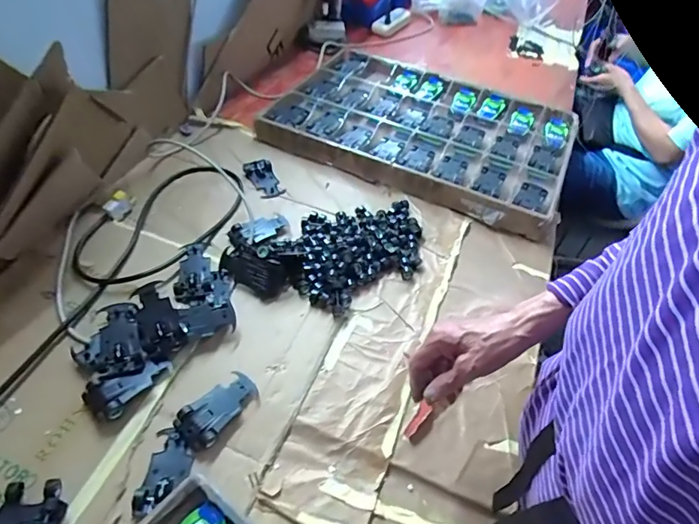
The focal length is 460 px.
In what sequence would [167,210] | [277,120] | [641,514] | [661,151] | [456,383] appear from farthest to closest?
1. [661,151]
2. [277,120]
3. [167,210]
4. [456,383]
5. [641,514]

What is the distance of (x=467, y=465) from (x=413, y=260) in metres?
0.350

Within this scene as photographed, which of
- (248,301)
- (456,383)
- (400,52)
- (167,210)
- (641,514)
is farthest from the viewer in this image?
(400,52)

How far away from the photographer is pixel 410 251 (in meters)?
0.825

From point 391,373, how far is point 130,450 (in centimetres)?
35.5

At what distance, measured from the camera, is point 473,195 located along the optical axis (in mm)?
904

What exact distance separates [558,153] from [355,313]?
65.8cm

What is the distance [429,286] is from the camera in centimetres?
79.1

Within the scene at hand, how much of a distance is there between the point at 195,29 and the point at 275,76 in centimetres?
33.2

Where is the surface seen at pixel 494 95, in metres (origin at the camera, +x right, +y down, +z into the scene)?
(0.373, -0.427, 1.178)

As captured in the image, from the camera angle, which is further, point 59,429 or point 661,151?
point 661,151

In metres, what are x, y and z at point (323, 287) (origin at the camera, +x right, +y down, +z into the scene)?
(-0.041, 0.041, 0.736)

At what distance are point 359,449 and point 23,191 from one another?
633 millimetres

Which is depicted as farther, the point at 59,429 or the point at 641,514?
the point at 59,429

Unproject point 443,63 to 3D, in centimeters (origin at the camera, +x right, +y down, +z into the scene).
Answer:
(29.7, -62.7, 144.9)

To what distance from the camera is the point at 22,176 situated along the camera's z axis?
67.5 cm

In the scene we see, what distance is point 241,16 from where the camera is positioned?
40.40 inches

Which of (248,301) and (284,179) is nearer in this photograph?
(248,301)

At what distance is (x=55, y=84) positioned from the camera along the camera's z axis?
2.057 ft

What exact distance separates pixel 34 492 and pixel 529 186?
0.944 metres

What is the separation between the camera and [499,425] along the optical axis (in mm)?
629

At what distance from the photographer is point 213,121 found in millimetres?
1037

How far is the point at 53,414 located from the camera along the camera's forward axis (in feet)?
1.918
